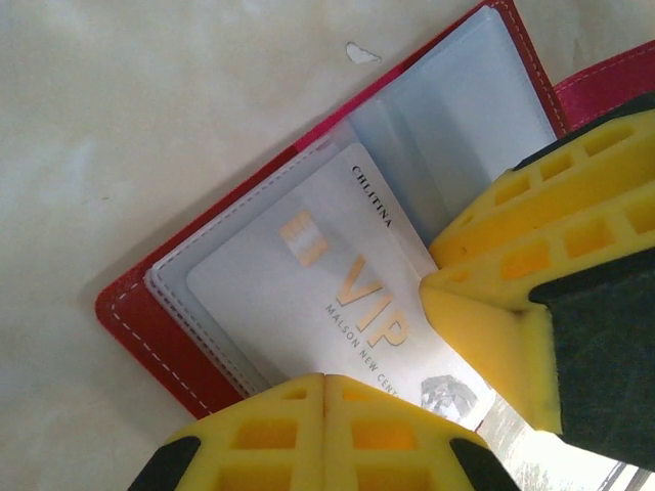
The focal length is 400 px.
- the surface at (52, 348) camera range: 7.8 centimetres
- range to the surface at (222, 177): 9.4 centimetres
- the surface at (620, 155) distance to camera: 8.6 centimetres
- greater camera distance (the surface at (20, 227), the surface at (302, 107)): the surface at (302, 107)
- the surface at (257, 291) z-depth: 9.0 centimetres
